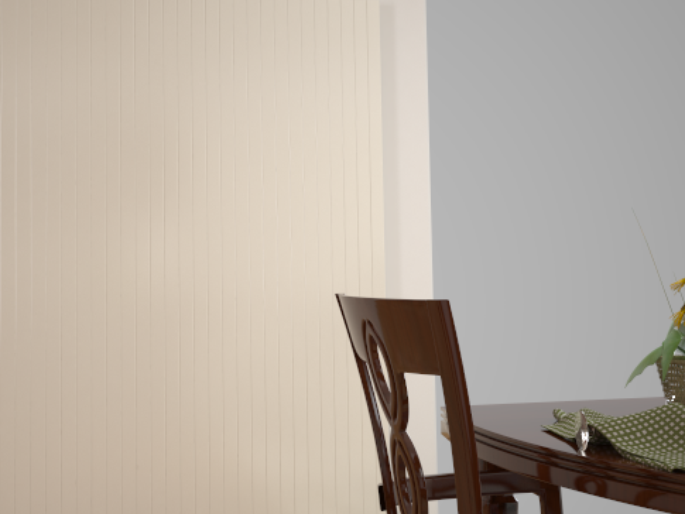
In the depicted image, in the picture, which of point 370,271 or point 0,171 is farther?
point 370,271

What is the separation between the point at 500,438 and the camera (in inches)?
65.7

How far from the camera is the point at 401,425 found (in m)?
1.55

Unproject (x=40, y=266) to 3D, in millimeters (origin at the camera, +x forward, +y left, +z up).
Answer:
(4150, 1017, -33)

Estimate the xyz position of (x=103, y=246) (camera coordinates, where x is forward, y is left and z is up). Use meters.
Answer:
(4.22, 0.81, 0.03)

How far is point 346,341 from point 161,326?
676mm

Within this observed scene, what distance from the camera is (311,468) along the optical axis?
4.47 meters

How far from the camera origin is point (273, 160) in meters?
4.43

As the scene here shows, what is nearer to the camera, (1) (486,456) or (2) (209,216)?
(1) (486,456)

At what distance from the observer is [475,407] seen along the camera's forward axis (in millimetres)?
1972

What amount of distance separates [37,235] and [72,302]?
0.26m

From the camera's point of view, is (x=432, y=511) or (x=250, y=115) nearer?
(x=250, y=115)

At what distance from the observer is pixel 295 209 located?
4455 millimetres

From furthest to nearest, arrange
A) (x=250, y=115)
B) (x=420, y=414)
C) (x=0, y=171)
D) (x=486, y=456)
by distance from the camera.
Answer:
(x=420, y=414)
(x=250, y=115)
(x=0, y=171)
(x=486, y=456)

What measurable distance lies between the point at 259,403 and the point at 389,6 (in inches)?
60.8

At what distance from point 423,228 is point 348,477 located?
95cm

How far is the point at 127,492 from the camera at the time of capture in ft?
13.9

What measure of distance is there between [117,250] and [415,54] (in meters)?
1.36

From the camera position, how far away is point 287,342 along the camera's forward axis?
444 centimetres

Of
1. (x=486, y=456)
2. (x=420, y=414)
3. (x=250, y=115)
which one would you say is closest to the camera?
(x=486, y=456)

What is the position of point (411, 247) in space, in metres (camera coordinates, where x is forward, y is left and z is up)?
(4.68, -0.25, 0.04)

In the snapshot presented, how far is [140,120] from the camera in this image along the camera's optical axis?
4.27 metres

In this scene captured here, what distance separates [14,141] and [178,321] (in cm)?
83
